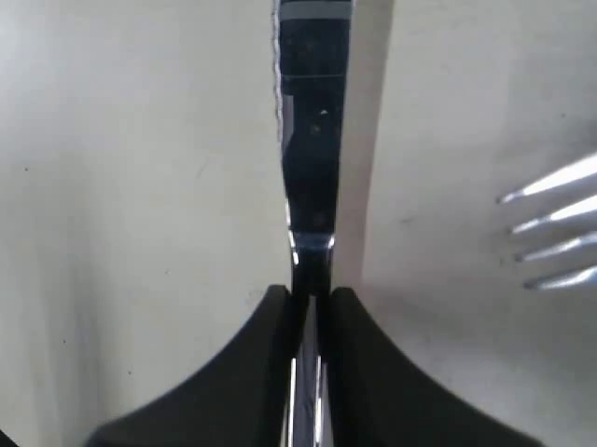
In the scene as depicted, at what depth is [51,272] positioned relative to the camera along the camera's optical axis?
243mm

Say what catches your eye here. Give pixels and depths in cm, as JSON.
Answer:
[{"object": "fork", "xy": [560, 210], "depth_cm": 9.6}]

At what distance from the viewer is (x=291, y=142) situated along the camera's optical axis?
0.10 metres

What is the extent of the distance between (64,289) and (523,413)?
0.22m

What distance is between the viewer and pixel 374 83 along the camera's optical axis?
0.377 ft

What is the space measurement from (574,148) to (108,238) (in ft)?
0.59

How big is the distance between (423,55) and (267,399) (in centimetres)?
8.1

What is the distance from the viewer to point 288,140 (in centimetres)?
10.1

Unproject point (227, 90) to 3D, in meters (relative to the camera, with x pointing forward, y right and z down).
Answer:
(0.145, -0.022, -0.036)

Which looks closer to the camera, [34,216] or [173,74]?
[173,74]

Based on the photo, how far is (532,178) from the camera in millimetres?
98

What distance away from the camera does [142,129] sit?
0.17 metres

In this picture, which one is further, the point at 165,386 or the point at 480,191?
the point at 165,386

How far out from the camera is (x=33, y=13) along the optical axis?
204 mm

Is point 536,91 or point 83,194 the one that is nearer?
point 536,91

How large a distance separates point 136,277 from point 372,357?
5.52 inches

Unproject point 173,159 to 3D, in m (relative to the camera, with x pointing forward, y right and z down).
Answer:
(0.167, -0.045, -0.017)

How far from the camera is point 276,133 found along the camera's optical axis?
137mm
